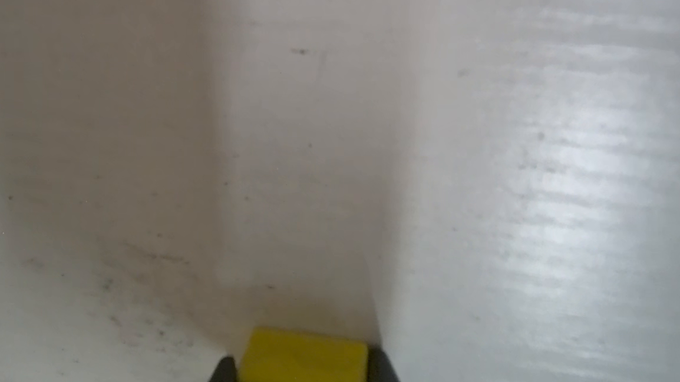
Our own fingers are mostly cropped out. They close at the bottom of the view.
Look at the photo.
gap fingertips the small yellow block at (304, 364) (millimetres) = 8
